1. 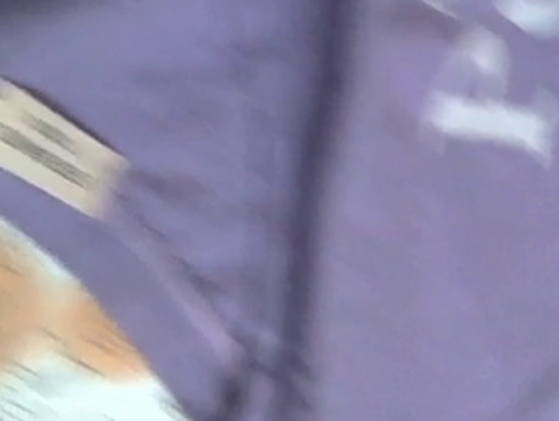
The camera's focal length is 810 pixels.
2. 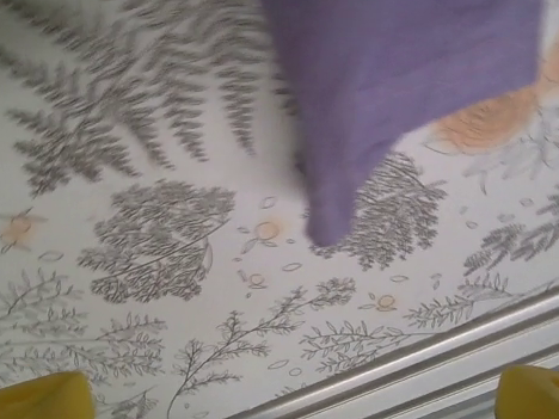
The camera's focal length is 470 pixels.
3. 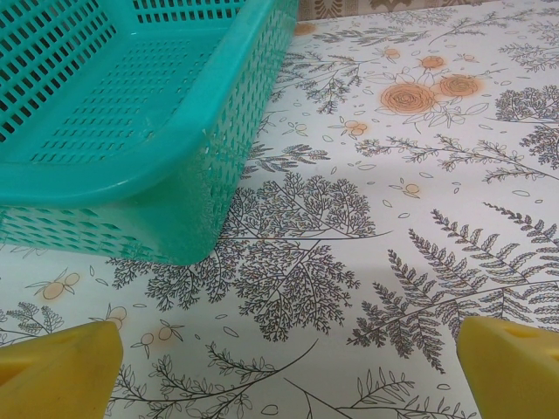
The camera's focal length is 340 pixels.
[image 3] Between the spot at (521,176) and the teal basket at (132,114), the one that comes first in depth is the spot at (521,176).
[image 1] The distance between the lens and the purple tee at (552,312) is 0.264 m.
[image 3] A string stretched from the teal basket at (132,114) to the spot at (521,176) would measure 0.294 m.
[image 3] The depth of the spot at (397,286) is 0.167 m.
